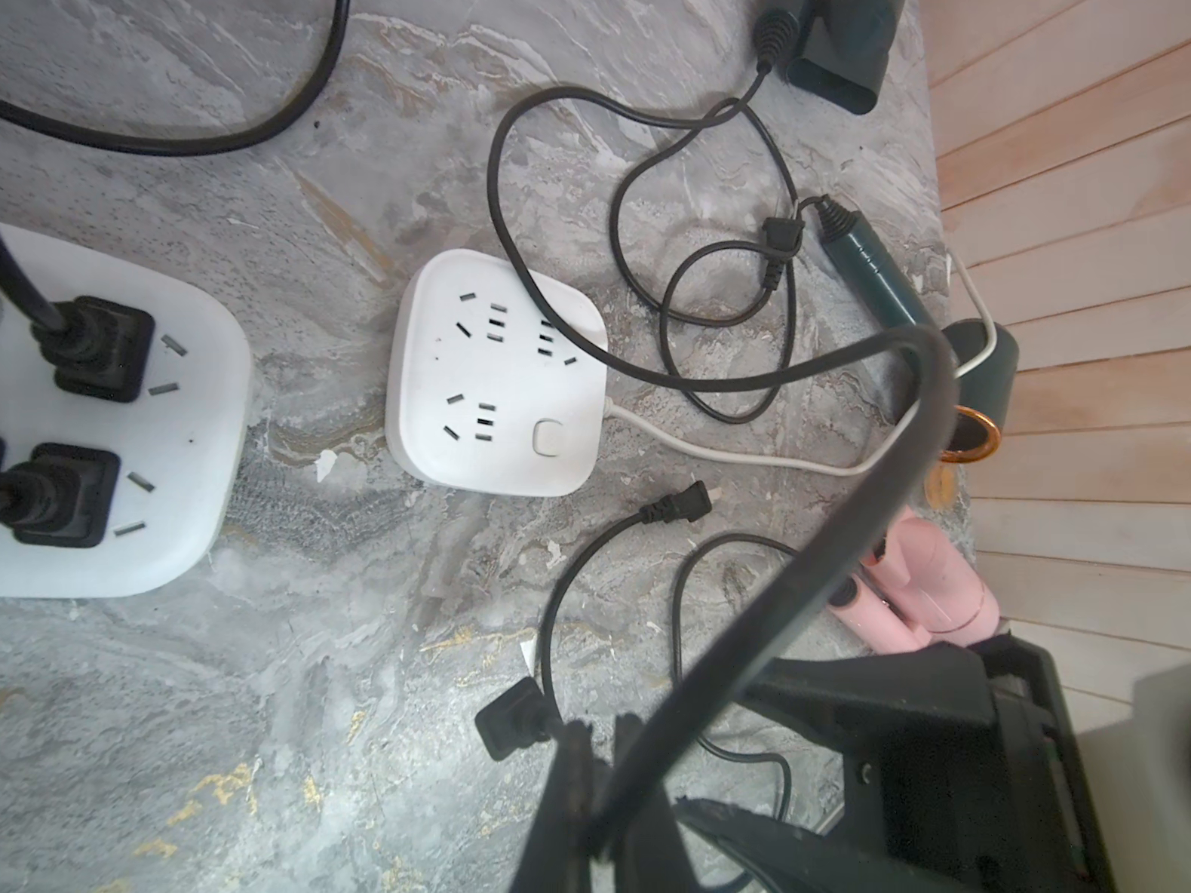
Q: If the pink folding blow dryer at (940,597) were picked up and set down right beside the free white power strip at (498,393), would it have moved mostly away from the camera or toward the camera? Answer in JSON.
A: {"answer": "toward the camera"}
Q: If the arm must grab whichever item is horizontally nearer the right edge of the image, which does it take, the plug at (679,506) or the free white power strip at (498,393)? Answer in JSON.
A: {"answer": "the plug"}
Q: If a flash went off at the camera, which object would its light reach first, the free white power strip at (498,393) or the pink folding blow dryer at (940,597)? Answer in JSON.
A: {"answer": "the free white power strip"}
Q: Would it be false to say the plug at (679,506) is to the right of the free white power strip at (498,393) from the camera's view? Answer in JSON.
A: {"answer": "no"}
